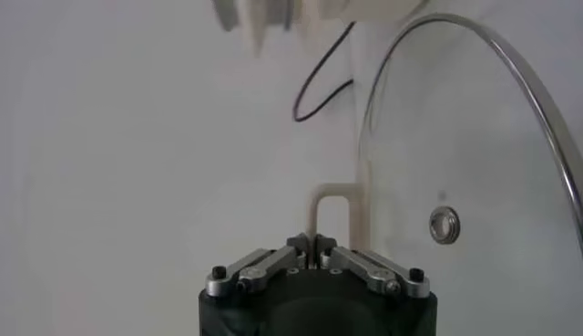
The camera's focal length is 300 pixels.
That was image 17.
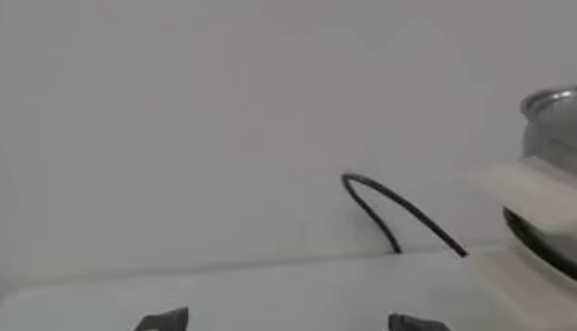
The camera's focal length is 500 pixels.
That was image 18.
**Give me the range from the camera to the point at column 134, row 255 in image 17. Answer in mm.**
537

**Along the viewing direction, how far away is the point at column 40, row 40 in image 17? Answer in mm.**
564

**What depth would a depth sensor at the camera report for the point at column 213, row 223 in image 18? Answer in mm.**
556

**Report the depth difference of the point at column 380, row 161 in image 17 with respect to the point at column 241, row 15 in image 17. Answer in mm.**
190

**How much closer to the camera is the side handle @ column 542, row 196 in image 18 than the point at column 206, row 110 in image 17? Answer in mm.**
310

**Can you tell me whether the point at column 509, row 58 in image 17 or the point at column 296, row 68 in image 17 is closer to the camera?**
point at column 509, row 58 in image 17

